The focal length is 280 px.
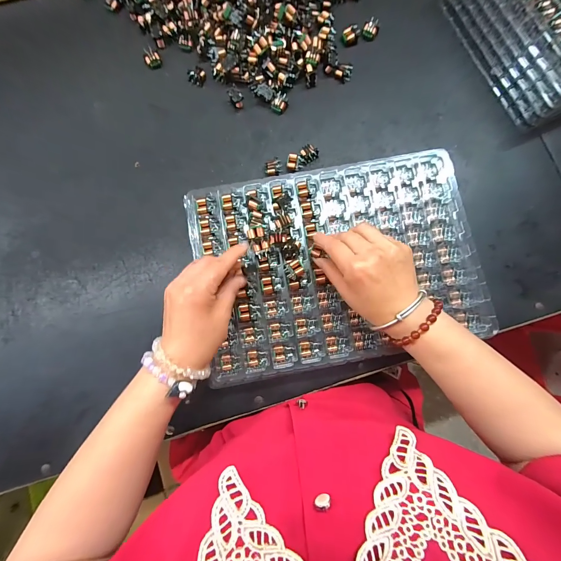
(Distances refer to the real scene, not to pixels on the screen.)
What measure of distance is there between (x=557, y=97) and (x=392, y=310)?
364mm

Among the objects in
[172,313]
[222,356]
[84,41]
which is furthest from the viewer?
[84,41]

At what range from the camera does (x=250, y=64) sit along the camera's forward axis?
1.271 ft

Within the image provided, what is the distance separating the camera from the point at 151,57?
0.399m

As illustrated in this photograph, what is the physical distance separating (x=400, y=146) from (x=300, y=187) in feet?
0.527

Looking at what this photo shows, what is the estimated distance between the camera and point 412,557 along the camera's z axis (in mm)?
154

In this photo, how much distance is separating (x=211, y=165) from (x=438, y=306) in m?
0.331

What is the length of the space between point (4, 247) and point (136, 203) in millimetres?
182

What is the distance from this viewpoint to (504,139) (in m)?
0.395

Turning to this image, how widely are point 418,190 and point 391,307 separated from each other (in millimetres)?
188

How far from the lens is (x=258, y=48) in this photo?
0.379 meters

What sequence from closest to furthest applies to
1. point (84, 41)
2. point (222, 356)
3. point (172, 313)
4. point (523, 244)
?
point (172, 313) → point (222, 356) → point (523, 244) → point (84, 41)

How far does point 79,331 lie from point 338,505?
35.0 centimetres

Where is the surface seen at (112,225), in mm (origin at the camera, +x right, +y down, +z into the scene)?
(-226, -73, 379)

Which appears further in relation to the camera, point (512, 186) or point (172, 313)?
point (512, 186)

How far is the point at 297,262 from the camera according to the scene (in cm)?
33.0

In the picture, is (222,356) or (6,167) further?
(6,167)

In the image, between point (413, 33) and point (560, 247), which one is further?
point (413, 33)

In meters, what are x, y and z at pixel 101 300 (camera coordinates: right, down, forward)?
(-0.231, 0.026, 0.365)

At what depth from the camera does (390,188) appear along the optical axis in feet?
1.204

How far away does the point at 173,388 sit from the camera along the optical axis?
0.240 meters

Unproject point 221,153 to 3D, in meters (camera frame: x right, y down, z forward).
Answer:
(-0.083, -0.178, 0.395)

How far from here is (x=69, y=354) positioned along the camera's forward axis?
13.91 inches
